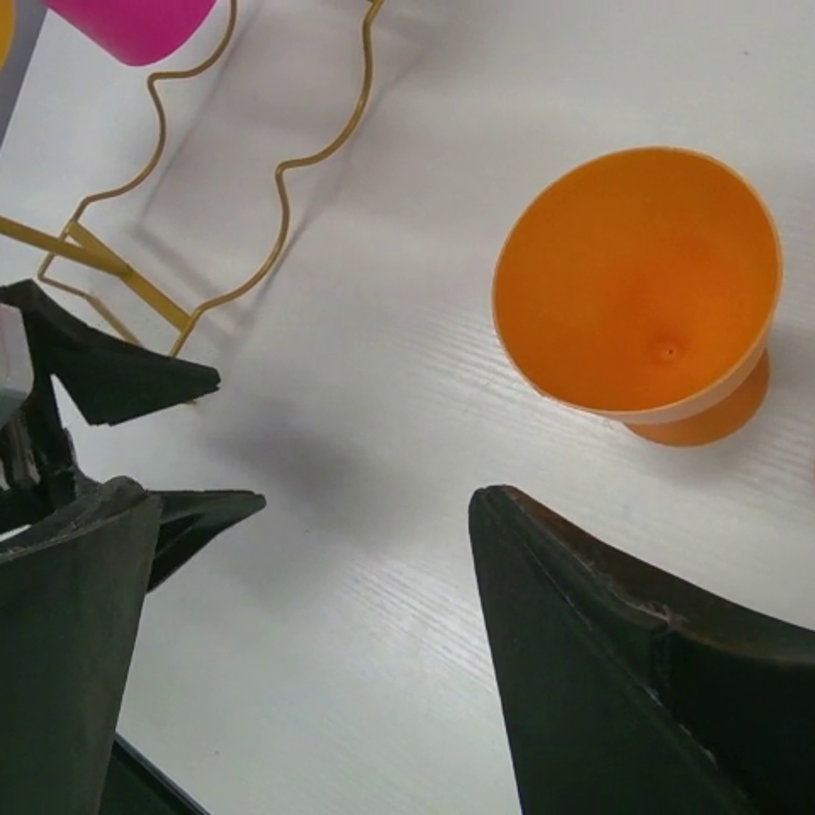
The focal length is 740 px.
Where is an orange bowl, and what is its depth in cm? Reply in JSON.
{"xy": [637, 275], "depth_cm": 27.9}
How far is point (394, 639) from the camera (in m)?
0.422
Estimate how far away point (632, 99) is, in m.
0.390
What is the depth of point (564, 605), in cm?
9.4
